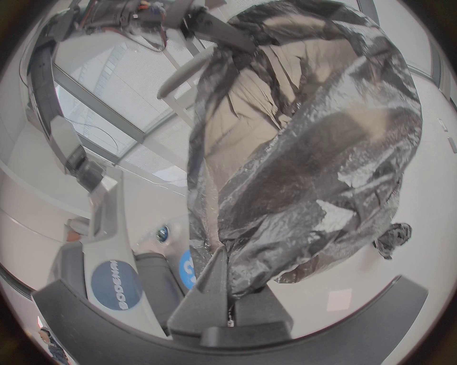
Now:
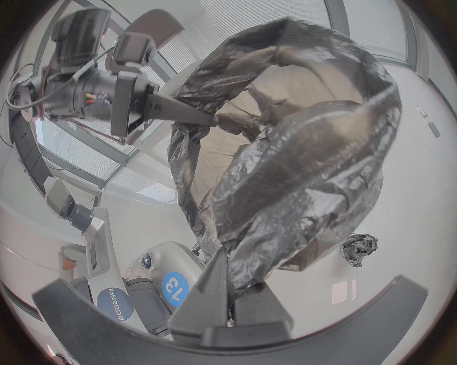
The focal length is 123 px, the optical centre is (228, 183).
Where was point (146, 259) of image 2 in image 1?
[162, 231]
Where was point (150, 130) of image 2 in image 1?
[187, 88]
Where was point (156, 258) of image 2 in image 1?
[174, 230]
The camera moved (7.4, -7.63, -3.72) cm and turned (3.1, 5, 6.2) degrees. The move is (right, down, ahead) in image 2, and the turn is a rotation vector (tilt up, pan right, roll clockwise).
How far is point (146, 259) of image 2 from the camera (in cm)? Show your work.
Same point in image 1: (162, 231)
Lens distortion: too large to triangulate
Estimated depth ≈ 31.1 cm
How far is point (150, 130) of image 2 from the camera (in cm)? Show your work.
Same point in image 1: (187, 88)
Lens distortion: too large to triangulate
Estimated depth ≈ 33.4 cm
